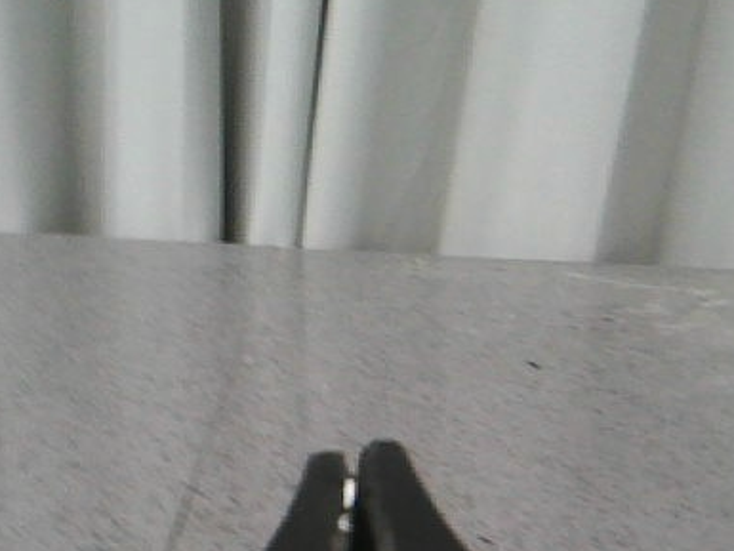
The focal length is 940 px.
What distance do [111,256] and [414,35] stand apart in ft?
0.89

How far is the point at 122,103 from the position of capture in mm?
694

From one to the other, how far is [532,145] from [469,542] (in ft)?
1.27

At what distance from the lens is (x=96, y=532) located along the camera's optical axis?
1.219 feet

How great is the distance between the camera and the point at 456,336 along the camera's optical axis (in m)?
0.58

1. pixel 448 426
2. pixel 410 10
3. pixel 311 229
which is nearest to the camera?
pixel 448 426

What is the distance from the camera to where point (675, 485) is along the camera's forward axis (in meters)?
0.43

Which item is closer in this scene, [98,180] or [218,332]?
[218,332]

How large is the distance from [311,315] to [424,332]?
0.240 ft

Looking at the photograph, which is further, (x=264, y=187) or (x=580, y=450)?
(x=264, y=187)

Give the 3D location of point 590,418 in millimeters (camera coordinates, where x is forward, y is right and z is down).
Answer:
(486, 114, 73)

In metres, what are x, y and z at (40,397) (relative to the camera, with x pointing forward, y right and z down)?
(0.475, -0.165, 0.062)

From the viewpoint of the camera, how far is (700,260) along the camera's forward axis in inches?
29.09

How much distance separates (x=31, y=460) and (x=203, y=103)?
1.138 feet

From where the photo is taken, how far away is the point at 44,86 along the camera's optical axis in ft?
2.32

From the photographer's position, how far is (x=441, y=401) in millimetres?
495

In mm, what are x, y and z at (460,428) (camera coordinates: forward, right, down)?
(467, 46, 76)

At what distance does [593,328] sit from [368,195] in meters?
0.20

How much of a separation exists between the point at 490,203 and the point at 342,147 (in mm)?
124

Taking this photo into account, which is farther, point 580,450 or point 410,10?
point 410,10

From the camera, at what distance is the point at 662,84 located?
685mm

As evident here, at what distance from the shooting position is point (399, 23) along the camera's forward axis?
0.66 m

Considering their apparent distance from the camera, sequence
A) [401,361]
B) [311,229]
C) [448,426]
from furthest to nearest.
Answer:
[311,229] > [401,361] > [448,426]
